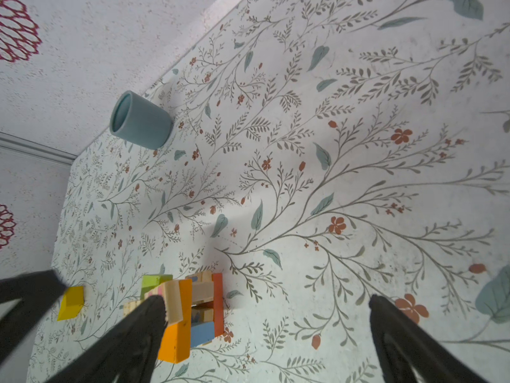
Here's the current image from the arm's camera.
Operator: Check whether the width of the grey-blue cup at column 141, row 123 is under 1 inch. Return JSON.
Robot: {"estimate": false}
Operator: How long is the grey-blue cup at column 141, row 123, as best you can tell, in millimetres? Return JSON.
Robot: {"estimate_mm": 105}
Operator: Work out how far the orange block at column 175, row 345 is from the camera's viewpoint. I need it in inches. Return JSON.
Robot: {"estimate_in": 6.8}
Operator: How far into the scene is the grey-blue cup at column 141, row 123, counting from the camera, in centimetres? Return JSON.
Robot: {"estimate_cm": 35.4}
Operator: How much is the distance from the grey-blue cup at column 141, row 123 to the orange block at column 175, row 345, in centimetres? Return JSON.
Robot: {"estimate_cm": 31.4}
